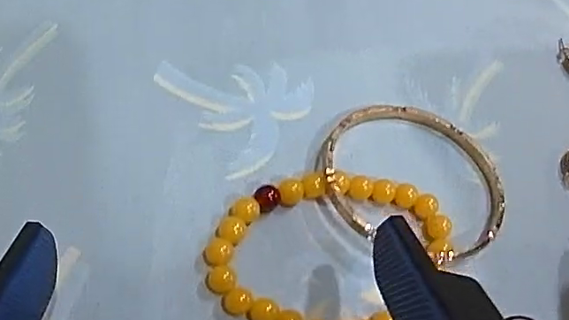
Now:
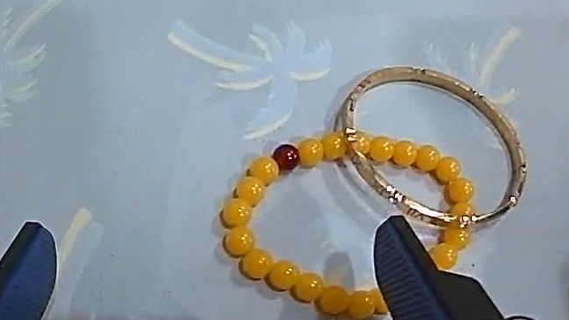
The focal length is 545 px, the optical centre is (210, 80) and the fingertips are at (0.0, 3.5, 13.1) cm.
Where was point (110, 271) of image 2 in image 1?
[99, 305]
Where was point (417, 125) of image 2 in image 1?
[397, 163]
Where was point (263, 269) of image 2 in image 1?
[244, 305]
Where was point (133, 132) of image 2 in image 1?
[120, 172]
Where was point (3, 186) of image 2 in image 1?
out of view
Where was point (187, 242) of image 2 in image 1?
[172, 279]
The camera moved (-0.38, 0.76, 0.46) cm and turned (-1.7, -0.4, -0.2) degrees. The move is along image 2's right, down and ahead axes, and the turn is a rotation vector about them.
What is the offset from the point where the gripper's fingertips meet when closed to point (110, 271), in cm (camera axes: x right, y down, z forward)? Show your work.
In image 1: (99, 305)
Lens distortion: too large to triangulate
Depth ≈ 13.2 cm
Right of the camera ≈ -2.5 cm
Down from the camera ≈ 4.9 cm
From the fingertips = (right, down, depth) - fingertips = (-2.5, 4.9, 13.2) - (0.0, 3.5, 13.1) = (-2.5, 1.4, 0.1) cm
Would the fingertips close on that exact spot? maybe
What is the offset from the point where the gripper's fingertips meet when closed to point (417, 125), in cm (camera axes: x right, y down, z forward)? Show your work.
In image 1: (397, 163)
Lens distortion: too large to triangulate
Depth ≈ 16.0 cm
Right of the camera ≈ 6.4 cm
Down from the camera ≈ 1.4 cm
From the fingertips = (right, down, depth) - fingertips = (6.4, 1.4, 16.0) - (0.0, 3.5, 13.1) = (6.4, -2.1, 2.9) cm
Would the fingertips close on that exact spot? no
